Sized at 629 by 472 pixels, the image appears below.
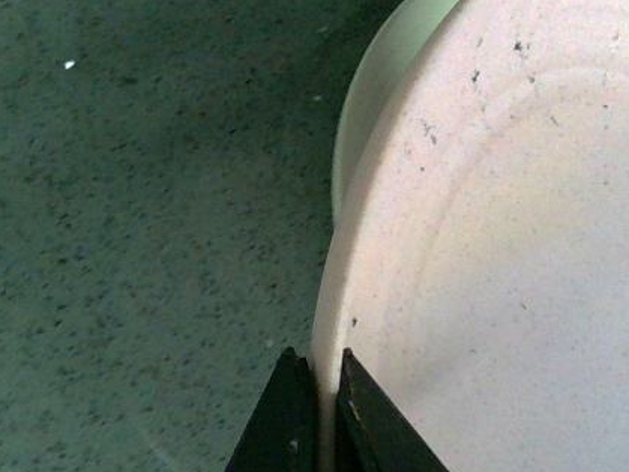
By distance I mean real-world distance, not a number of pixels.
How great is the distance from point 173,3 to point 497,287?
0.178 meters

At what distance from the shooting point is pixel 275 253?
24.6cm

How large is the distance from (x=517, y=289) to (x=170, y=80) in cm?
15.9

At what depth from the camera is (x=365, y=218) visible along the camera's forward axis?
0.092 meters

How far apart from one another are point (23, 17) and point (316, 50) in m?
0.120

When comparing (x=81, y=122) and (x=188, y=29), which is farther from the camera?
(x=188, y=29)

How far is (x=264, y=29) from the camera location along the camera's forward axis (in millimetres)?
256

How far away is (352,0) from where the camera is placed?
27.7 cm

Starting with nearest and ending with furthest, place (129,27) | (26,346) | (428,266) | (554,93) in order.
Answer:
(428,266), (554,93), (26,346), (129,27)

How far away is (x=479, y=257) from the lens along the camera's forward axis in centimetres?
13.6

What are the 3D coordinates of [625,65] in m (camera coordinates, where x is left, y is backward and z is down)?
(-0.080, -0.163, -0.044)

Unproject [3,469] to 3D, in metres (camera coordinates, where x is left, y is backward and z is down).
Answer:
(0.106, -0.194, 0.080)

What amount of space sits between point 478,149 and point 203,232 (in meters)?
0.127

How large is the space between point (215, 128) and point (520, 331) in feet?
0.486

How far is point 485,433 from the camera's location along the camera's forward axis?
0.439 ft

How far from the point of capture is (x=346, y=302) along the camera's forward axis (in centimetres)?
9.0

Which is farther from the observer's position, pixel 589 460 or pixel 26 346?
pixel 26 346

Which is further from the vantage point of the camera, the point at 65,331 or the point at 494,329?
the point at 65,331

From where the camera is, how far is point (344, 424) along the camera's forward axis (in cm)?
8.1

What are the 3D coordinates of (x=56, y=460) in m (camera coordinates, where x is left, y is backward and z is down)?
(0.091, -0.201, 0.079)

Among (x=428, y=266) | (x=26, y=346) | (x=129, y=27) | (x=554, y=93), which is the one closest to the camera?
(x=428, y=266)

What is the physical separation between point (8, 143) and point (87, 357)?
8.2cm

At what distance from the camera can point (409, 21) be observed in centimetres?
24.3
